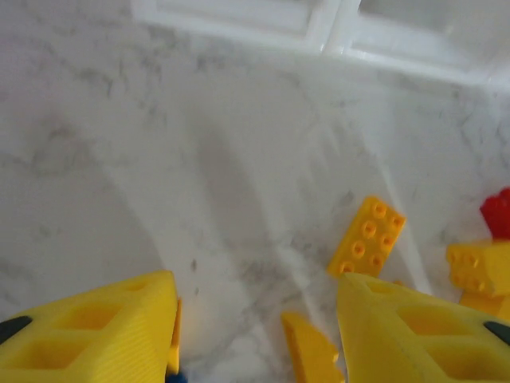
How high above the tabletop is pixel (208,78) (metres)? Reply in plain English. Its height is 0.000 metres.
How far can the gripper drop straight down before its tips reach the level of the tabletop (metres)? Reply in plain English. The drop is 0.114 metres.
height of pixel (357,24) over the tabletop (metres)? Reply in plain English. Its height is 0.045 metres.
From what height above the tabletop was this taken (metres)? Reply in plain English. It's 0.210 metres up.
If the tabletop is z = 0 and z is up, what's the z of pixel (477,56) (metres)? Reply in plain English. It's 0.042 metres up.
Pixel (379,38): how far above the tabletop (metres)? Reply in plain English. Its height is 0.040 metres.
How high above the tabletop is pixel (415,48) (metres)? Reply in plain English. Its height is 0.040 metres.
